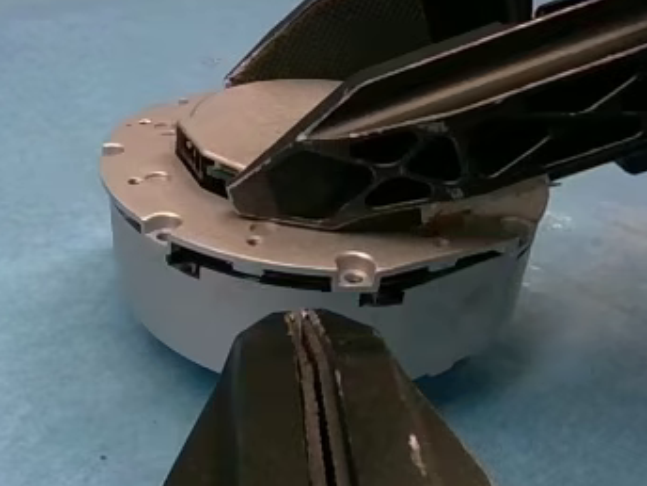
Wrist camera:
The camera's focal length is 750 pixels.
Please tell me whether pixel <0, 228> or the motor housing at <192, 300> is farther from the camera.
pixel <0, 228>
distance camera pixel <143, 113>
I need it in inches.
6.6
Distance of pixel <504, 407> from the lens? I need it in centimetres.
15.3
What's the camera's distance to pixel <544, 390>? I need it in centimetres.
15.9
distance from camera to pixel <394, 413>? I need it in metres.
0.073
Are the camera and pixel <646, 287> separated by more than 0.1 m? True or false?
True.
